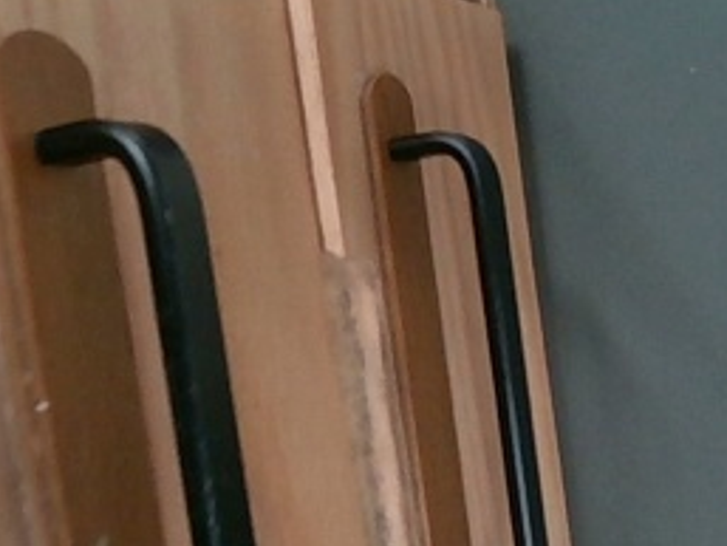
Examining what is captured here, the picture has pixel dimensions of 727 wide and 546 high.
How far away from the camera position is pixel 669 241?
43.9 centimetres

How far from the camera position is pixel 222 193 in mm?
280

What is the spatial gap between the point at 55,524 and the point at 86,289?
49 millimetres

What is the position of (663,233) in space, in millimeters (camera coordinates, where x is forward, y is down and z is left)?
(440, -15, -121)

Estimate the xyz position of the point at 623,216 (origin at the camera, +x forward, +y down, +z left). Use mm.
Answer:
(448, -23, -106)

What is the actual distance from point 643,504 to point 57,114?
31.5cm

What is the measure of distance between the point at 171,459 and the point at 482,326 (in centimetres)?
17.2

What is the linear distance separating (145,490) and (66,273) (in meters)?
0.05

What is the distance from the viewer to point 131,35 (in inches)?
10.12

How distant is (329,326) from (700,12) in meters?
0.21

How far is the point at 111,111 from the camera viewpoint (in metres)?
0.25

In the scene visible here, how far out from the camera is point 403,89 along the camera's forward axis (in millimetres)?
369

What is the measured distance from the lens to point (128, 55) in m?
0.26

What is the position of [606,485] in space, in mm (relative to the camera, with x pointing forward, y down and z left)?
(459, 91, -103)

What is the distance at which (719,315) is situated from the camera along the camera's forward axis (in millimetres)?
431

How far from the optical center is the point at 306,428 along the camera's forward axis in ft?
0.97

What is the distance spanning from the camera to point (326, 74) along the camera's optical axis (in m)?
0.33

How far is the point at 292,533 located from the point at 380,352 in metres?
0.07
